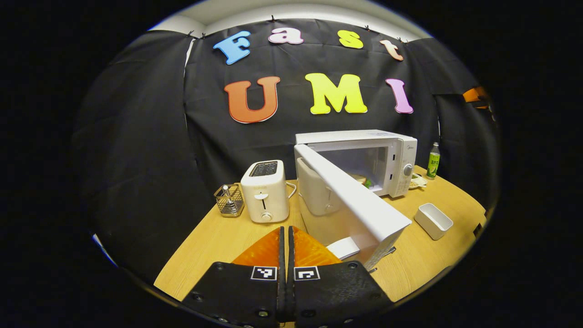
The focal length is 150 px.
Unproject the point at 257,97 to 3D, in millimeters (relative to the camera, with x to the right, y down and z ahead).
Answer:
(-171, -407, 664)

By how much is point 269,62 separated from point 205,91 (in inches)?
16.03

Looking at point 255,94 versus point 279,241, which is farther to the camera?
point 255,94

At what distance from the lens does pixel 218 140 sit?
2.259 ft

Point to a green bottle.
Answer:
(433, 160)

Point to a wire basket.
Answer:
(229, 199)

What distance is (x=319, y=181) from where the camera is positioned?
17.4cm

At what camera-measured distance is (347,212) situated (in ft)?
0.353

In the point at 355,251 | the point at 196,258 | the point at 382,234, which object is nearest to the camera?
the point at 382,234

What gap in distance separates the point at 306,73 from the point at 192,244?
97.3 cm

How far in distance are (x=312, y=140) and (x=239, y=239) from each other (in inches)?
14.32

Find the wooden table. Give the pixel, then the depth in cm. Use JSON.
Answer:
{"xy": [214, 241], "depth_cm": 30.6}

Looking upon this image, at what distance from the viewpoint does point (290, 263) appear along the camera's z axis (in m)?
0.074

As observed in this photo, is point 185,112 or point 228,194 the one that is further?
point 185,112

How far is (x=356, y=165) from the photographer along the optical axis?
54.9cm

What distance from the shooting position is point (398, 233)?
0.070 meters

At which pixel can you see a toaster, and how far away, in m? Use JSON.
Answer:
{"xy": [265, 191], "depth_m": 0.356}

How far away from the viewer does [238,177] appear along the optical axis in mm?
761

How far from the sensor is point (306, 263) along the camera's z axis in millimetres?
75

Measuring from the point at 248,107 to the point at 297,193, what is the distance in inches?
21.18

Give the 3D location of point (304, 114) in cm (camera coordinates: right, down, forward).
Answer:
(7.2, -30.6, 70.4)

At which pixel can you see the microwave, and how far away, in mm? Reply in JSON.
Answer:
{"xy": [364, 159], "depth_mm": 532}

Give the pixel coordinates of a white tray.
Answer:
[433, 220]
